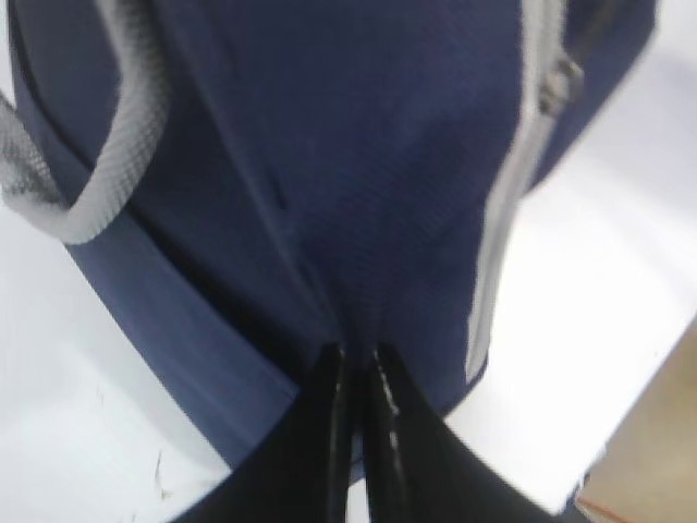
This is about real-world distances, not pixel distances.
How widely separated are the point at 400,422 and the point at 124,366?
0.236 meters

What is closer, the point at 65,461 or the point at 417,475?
the point at 417,475

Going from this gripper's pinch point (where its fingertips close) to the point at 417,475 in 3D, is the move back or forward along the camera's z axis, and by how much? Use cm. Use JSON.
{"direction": "back", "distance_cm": 5.0}

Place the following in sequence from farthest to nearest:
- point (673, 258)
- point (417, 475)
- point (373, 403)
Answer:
point (673, 258), point (373, 403), point (417, 475)

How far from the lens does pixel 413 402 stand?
0.297 feet

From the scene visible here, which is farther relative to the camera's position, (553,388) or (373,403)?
(553,388)

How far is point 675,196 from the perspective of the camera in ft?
1.253

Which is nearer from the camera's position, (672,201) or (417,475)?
(417,475)

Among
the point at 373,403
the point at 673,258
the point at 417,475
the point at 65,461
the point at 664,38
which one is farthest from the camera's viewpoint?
the point at 664,38

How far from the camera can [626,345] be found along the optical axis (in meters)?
0.331

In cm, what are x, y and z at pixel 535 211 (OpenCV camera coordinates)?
(12.4, -2.1, 35.7)

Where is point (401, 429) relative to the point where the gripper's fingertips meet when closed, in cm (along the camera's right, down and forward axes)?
(0.5, -0.7, -3.7)

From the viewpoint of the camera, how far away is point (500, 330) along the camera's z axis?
32.1 cm

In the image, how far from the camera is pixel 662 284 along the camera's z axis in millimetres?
352

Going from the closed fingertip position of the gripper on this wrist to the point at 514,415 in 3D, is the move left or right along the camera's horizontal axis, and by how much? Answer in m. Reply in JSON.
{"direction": "right", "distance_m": 0.091}

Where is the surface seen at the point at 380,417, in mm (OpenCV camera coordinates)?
(5, 29, 88)

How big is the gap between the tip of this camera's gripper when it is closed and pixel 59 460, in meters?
0.213

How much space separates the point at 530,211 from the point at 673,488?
1046 millimetres

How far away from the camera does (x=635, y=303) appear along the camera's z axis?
0.343m

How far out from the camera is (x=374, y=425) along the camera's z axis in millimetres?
93

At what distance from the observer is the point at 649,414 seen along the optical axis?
1.139 meters

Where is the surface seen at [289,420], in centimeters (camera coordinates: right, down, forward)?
(-0.9, 2.8, 8.6)

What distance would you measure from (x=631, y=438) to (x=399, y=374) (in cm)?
122.1

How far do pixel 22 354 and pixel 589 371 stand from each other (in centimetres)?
31.3

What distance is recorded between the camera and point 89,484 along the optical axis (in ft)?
0.852

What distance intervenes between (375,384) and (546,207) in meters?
0.295
